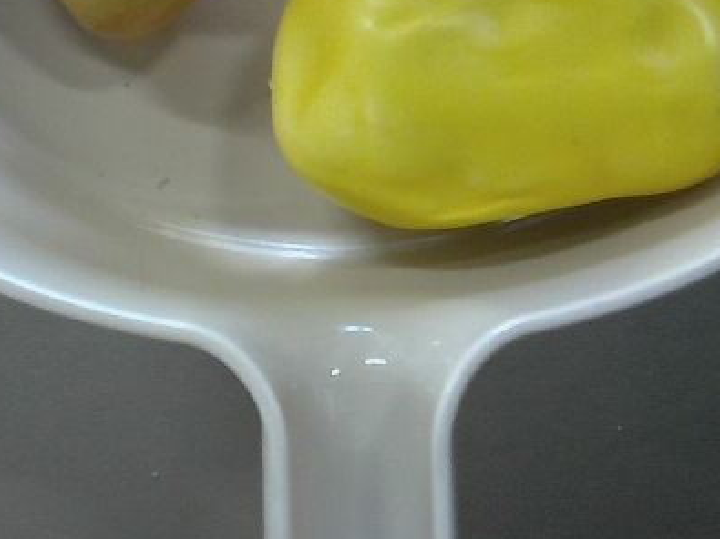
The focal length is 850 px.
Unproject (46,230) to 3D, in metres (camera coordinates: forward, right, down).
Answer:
(0.165, -0.062, -0.008)

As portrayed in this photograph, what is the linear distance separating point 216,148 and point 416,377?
3.11 inches

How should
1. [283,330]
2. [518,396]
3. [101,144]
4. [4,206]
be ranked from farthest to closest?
[518,396] → [101,144] → [4,206] → [283,330]

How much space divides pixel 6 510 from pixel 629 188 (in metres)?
0.176

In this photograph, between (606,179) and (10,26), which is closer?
(606,179)

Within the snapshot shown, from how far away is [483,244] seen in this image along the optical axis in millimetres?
176

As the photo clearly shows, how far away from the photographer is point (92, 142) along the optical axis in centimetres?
18.7

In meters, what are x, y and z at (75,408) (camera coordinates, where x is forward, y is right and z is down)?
(0.221, -0.075, 0.037)

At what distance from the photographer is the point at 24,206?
17.0 centimetres

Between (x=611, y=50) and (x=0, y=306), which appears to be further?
(x=0, y=306)

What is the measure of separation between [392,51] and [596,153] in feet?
0.130

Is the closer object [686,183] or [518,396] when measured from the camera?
[686,183]

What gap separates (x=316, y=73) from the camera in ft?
0.484

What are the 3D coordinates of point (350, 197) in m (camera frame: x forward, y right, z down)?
(0.152, -0.002, -0.013)

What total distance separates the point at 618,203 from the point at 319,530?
0.089m

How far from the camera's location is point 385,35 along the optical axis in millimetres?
140

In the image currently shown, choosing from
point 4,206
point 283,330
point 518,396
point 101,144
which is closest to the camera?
point 283,330

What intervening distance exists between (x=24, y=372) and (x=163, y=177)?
75 mm

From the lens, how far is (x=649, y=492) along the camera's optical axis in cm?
21.4

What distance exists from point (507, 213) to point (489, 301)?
1.8 cm

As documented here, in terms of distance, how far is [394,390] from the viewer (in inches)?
5.42

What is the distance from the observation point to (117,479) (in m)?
0.220

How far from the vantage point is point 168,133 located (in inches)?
7.42
